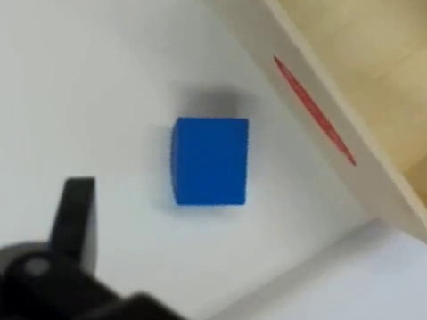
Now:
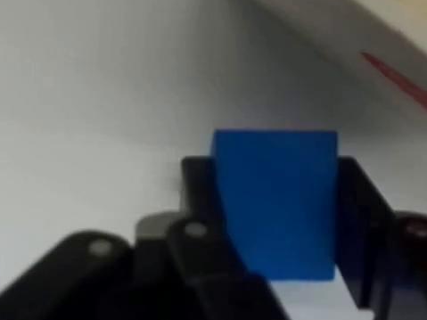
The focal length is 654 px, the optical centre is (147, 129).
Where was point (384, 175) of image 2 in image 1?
[265, 140]
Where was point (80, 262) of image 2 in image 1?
on the gripper
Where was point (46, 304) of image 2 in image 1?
on the gripper
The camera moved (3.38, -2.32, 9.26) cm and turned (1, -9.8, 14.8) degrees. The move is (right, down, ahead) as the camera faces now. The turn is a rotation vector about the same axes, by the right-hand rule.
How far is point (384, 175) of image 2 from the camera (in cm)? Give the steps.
In image 1: (265, 140)
Lens distortion: small
With the camera's turn undone = (265, 140) rotated by (-1, 9.8, -14.8) degrees = (384, 105)
Disparity in y = 105 − 175 = -70 px
Pixels from centre = 105 − 129 = -24 px
Depth = (focal length × move down − pixels from centre × move ahead) ÷ disparity = (654 × (-2.32) − (-24) × 9.26) ÷ (-70) = (-1517.28 − (-222.24)) ÷ (-70) = -1295.04 ÷ (-70) = 18.5 cm
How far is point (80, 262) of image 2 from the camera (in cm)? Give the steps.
In image 1: it moves with the camera, so can't triangulate
Depth by eye ≈ 11.4 cm
